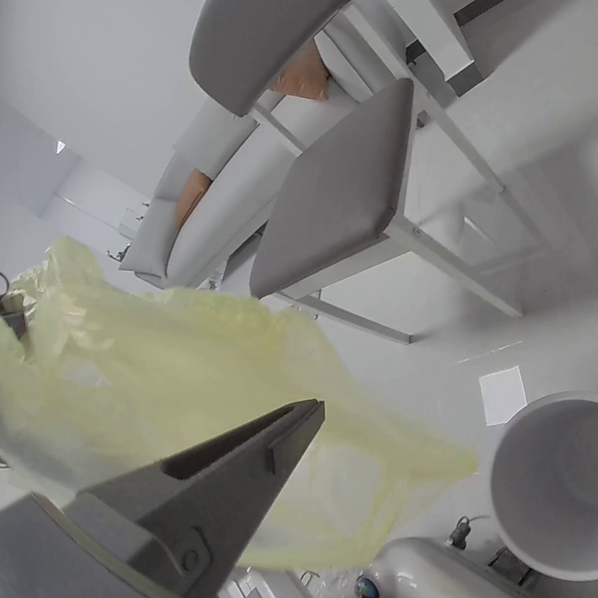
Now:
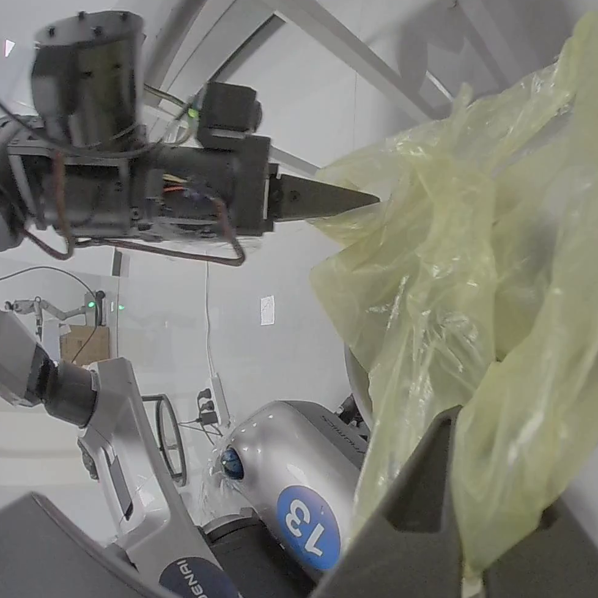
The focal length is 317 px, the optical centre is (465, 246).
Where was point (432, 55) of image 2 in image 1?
[491, 236]
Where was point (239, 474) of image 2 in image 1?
[374, 597]
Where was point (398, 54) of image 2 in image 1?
[456, 231]
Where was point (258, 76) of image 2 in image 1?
hidden
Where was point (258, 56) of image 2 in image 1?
hidden
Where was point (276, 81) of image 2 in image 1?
hidden
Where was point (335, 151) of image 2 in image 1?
[412, 315]
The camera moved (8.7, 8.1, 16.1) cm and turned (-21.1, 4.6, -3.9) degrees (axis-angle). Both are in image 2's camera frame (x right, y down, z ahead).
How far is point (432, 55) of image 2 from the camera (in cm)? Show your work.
Match in image 1: (491, 236)
Lens distortion: too large to triangulate
Depth by eye ~ 61.4 cm
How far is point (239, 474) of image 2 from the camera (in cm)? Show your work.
Match in image 1: (374, 597)
Lens distortion: too large to triangulate
Depth by eye ~ 28.8 cm
